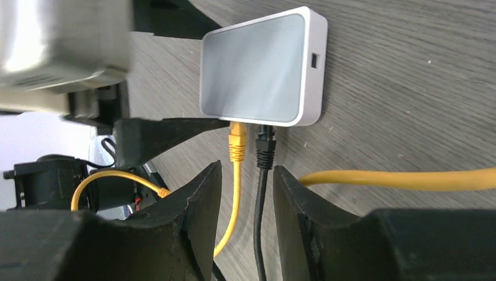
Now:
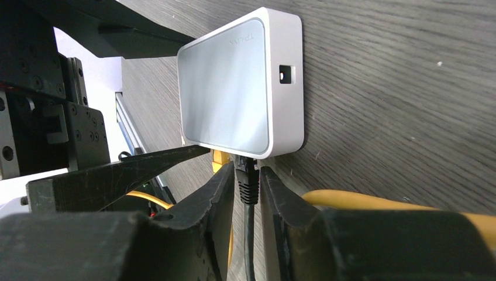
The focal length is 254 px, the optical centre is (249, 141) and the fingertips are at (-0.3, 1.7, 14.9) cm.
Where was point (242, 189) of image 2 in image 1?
[261, 156]
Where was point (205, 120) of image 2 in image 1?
[229, 96]
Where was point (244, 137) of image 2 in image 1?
[274, 111]
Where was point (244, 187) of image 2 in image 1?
[262, 154]
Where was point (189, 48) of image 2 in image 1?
[218, 34]
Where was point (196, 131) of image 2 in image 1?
[218, 106]
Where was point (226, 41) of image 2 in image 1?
[262, 30]
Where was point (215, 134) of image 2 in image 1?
[240, 108]
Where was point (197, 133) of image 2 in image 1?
[220, 108]
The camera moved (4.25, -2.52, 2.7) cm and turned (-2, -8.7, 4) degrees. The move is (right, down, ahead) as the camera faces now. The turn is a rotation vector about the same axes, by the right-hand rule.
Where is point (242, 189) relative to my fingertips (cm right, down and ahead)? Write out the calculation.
Match in image 1: (261, 156)
Lens distortion: small
Corrected for the turn = (261, 156) rotated by (2, 8.7, -4) degrees = (301, 145)
Shift in x = 301 − 242 = 59 px
Pixels from centre = 301 − 249 = 52 px
Depth = (focal length × move right − pixels from centre × move ahead) ÷ shift = (254 × 4.25 − 52 × 2.7) ÷ 59 = (1079.5 − 140.4) ÷ 59 = 939.1 ÷ 59 = 15.9 cm
Right of the camera = (x − centre x) × depth ÷ focal length = (242 − 249) × 15.9 ÷ 254 = -0.4 cm
Down from the camera = (y − centre y) × depth ÷ focal length = (189 − 141) × 15.9 ÷ 254 = 3.0 cm
From the fingertips = (right, down, depth) − fingertips = (-0.4, 3.0, 15.9) − (-0.3, 1.7, 14.9) = (-0.1, 1.3, 1.0) cm
Would closing now pinch that exact spot? maybe
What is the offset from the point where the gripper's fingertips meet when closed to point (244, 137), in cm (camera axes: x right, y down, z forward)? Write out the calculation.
Match in image 1: (274, 111)
Lens distortion: small
Corrected for the turn = (274, 111) rotated by (2, 8.7, -4) degrees = (311, 98)
Shift in x = 311 − 244 = 67 px
Pixels from centre = 311 − 249 = 62 px
Depth = (focal length × move right − pixels from centre × move ahead) ÷ shift = (254 × 4.25 − 62 × 2.7) ÷ 67 = (1079.5 − 167.4) ÷ 67 = 912.1 ÷ 67 = 13.6 cm
Right of the camera = (x − centre x) × depth ÷ focal length = (244 − 249) × 13.6 ÷ 254 = -0.3 cm
Down from the camera = (y − centre y) × depth ÷ focal length = (137 − 141) × 13.6 ÷ 254 = -0.2 cm
From the fingertips = (right, down, depth) − fingertips = (-0.3, -0.2, 13.6) − (-0.3, 1.7, 14.9) = (0.0, -1.9, -1.3) cm
Would closing now pinch that exact spot? no
